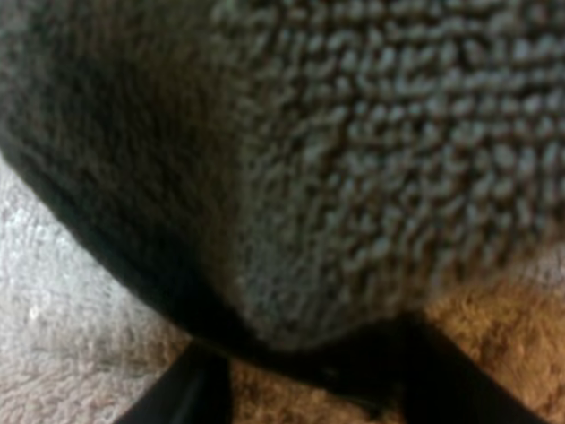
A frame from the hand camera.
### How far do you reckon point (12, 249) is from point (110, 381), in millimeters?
roughly 35 millimeters

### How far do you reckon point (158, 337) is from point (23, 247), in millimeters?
roughly 38 millimeters

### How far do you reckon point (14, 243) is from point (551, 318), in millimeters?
roughly 114 millimeters

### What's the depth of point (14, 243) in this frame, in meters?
roughly 0.117 meters

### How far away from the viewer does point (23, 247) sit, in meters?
roughly 0.117 meters

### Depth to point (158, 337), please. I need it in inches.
roughly 5.3 inches

